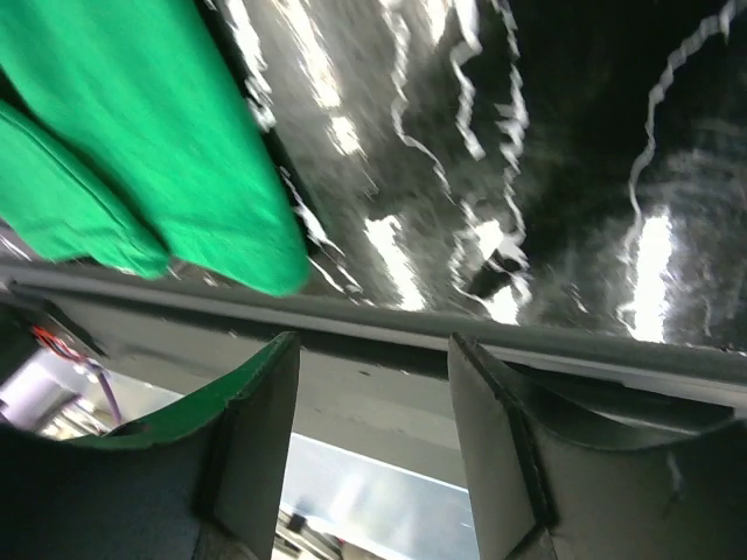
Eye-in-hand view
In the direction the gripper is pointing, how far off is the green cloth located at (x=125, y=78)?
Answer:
Depth-wise, along the approach, the green cloth located at (x=125, y=78) lies in front of the fingers by 4.7 centimetres.
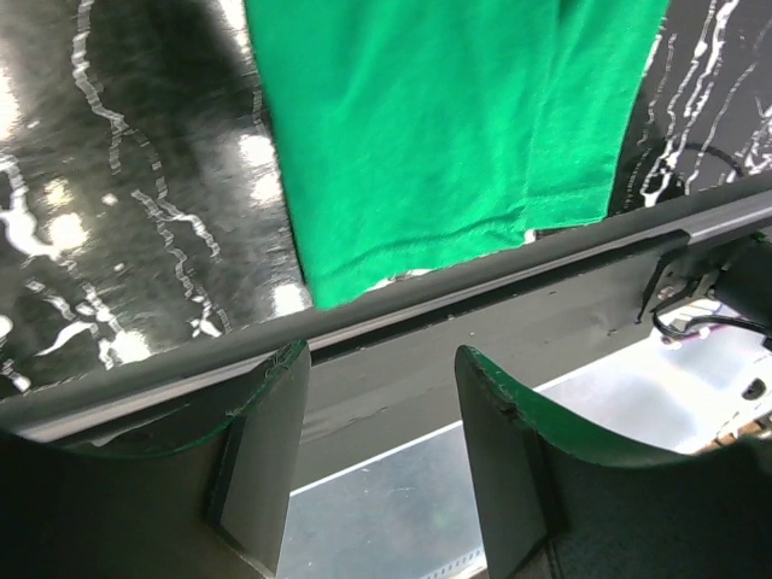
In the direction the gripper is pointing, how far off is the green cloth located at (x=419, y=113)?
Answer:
Depth-wise, along the approach, the green cloth located at (x=419, y=113) lies in front of the fingers by 10.9 centimetres.
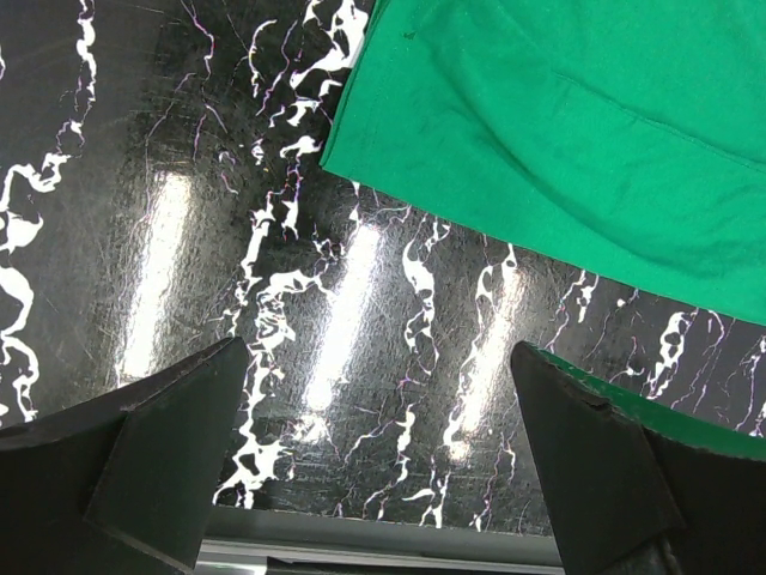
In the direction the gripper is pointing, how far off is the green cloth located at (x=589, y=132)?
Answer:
Depth-wise, along the approach, the green cloth located at (x=589, y=132) lies in front of the fingers by 19.1 centimetres.
